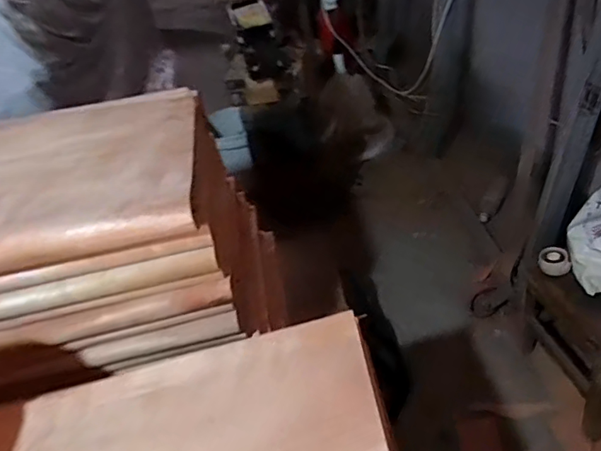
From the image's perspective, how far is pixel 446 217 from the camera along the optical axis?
66.16 inches

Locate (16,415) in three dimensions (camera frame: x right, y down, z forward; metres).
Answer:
(-0.380, 0.263, 0.763)

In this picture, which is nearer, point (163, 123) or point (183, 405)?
point (183, 405)

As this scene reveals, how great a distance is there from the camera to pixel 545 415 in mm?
1043

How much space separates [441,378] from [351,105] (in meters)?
1.229

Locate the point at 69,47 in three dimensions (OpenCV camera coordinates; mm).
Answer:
(-737, -582, 1827)

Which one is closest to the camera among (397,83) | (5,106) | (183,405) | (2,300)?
(183,405)

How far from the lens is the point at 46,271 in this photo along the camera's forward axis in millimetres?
842

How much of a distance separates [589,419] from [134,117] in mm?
1140

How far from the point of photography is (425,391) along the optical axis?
1178 millimetres

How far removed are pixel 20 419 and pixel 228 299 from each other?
0.324 metres

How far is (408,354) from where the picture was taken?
125.3cm

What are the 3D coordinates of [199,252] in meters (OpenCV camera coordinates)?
(-0.158, 0.046, 0.864)

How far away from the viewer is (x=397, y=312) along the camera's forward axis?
4.763 feet

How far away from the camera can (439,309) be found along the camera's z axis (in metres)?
1.422

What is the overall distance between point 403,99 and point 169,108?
1209 mm

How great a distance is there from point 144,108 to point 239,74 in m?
0.523

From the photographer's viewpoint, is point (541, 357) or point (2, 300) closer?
point (2, 300)

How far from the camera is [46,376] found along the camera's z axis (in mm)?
930

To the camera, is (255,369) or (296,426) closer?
(296,426)

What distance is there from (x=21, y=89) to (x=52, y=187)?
944 millimetres

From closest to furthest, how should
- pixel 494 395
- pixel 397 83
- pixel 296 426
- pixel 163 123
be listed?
pixel 296 426, pixel 163 123, pixel 494 395, pixel 397 83

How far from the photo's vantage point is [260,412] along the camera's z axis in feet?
2.213
